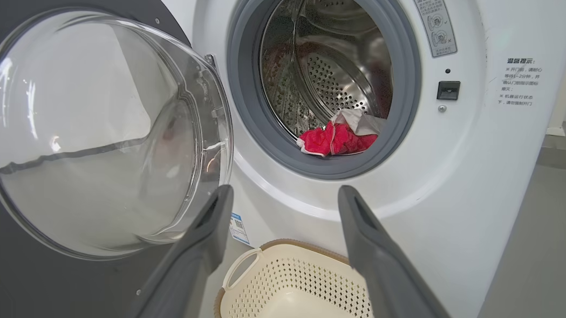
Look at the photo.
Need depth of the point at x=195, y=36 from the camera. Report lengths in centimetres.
50.7 centimetres

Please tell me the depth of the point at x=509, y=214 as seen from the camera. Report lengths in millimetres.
323 millimetres

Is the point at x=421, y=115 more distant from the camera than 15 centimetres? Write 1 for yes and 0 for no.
1

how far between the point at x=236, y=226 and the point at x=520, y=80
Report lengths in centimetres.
66.1 centimetres

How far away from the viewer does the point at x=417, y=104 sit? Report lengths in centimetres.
35.1 centimetres

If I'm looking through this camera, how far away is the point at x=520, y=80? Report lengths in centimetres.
26.4 centimetres

